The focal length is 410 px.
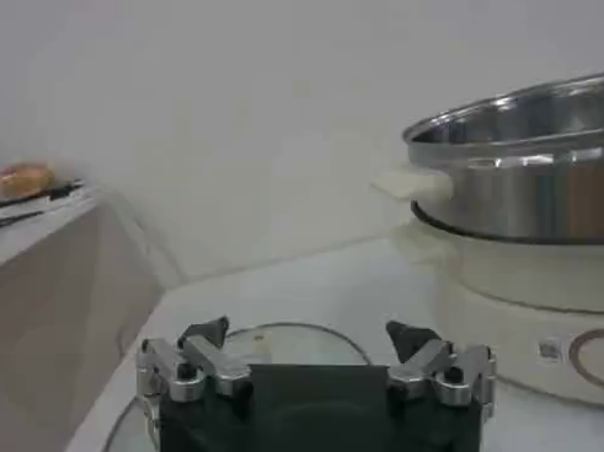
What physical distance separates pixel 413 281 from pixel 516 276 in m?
0.27

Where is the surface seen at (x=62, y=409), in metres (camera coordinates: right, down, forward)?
(-0.526, 0.403, 0.866)

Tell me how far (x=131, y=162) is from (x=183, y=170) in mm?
98

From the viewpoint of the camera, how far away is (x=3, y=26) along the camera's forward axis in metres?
0.68

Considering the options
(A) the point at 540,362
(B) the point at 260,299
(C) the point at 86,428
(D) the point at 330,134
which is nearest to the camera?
(A) the point at 540,362

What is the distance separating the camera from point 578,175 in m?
0.26

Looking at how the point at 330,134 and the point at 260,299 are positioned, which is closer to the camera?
the point at 260,299

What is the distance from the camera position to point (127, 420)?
0.44 metres

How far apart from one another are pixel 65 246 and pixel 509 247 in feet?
2.52

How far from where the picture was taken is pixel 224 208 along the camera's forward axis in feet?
2.44

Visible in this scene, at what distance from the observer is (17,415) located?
2.859 ft

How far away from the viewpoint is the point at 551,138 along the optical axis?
0.863 feet

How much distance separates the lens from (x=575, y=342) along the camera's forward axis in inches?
12.18

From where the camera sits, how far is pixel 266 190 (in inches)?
28.83

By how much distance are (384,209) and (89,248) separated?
0.56 metres

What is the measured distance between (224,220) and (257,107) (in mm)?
211

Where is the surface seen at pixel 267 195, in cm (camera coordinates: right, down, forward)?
(-6.3, -5.4, 73.5)

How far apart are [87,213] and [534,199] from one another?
73.2 centimetres

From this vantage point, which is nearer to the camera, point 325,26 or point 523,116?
point 523,116

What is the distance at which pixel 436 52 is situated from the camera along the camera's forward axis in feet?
2.19

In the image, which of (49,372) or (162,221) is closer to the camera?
(162,221)

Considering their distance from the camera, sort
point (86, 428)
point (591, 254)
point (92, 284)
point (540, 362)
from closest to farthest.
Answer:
point (591, 254) < point (540, 362) < point (86, 428) < point (92, 284)

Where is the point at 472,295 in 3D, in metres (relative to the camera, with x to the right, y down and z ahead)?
(0.151, 0.062, 0.362)
